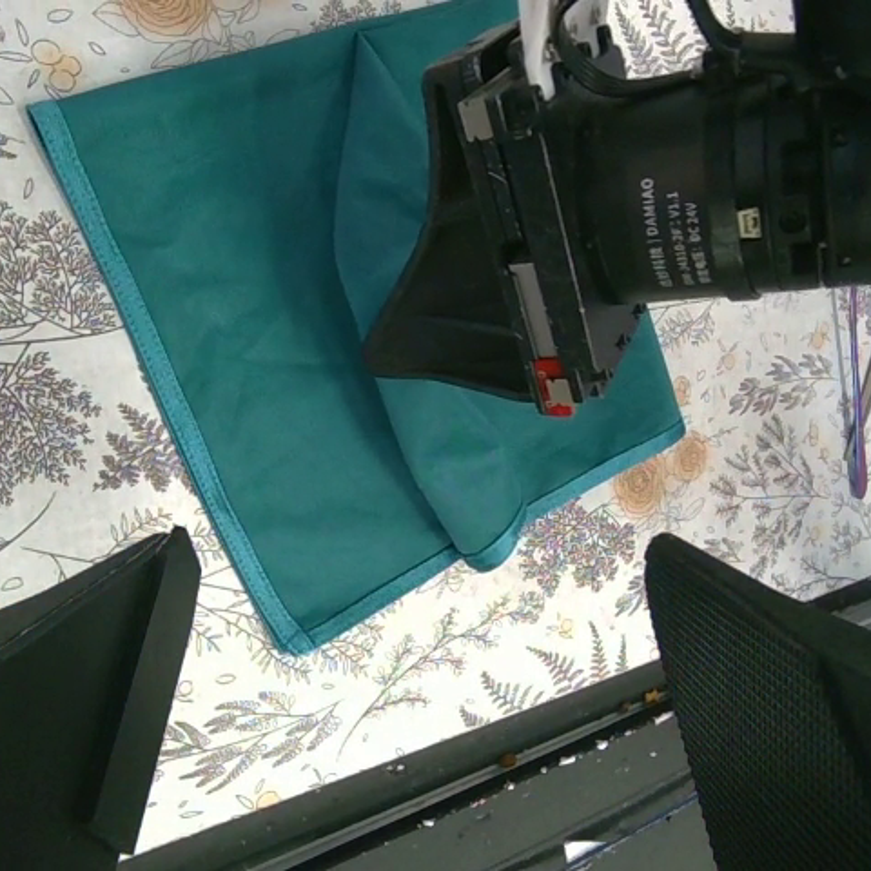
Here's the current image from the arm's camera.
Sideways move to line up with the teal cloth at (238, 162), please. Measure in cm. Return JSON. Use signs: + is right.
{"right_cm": -7.2}

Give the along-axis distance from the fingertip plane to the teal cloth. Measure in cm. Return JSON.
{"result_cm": 20.1}

